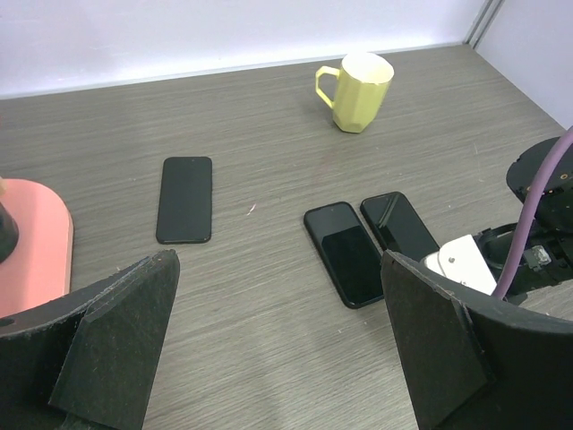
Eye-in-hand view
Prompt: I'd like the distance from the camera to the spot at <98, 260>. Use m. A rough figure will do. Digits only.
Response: 0.43

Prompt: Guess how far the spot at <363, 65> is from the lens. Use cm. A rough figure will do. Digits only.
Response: 55

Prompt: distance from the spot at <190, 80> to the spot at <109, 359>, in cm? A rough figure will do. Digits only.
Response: 64

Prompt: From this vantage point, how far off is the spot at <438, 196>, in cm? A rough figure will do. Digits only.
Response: 55

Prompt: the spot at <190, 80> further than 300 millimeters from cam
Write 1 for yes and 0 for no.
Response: 1

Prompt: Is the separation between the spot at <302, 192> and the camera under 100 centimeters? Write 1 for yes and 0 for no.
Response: 1

